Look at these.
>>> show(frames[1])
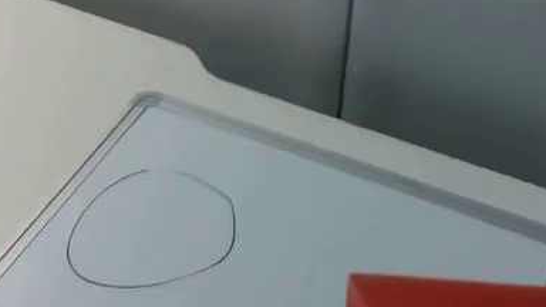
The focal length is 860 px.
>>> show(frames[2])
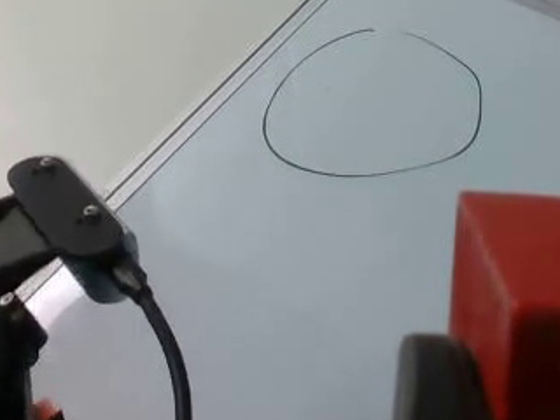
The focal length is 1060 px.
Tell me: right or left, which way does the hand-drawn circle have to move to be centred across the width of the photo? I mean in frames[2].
left
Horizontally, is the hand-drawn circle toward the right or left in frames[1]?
left
